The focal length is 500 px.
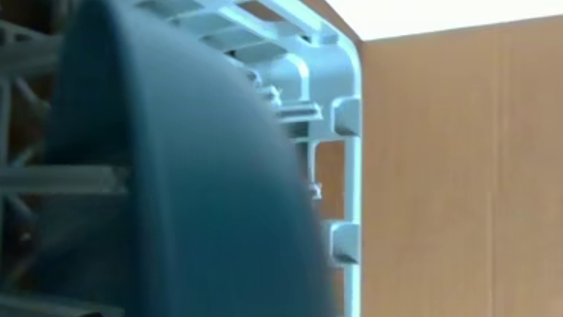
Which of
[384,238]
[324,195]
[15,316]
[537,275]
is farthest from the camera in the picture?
[384,238]

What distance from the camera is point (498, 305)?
0.50 meters

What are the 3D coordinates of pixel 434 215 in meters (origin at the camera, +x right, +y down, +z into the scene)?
(0.177, 0.066, 0.552)

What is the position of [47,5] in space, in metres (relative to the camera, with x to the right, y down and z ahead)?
(-0.113, -0.075, 0.257)

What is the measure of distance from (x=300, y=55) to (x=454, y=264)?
1.022 feet

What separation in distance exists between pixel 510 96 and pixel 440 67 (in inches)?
3.60

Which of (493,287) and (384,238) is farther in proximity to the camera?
(384,238)

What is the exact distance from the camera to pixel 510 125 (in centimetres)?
52.5

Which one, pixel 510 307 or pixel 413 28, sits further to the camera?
pixel 413 28

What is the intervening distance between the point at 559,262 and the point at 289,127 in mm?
318

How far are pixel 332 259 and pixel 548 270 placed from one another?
265mm

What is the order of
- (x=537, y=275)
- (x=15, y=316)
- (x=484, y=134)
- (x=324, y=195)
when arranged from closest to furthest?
(x=15, y=316) < (x=324, y=195) < (x=537, y=275) < (x=484, y=134)

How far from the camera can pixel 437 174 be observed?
55.9 cm

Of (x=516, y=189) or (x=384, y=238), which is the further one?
(x=384, y=238)

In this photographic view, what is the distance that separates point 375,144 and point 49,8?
423 millimetres

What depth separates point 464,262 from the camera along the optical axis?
524mm

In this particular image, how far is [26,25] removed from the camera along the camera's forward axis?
24.8cm

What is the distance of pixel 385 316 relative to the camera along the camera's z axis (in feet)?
1.84

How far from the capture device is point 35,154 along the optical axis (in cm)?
24.3

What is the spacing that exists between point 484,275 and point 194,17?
1.321 feet

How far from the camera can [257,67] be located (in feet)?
1.22

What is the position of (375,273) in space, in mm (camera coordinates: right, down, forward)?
(112, 137, 577)

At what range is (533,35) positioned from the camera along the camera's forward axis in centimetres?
52.8
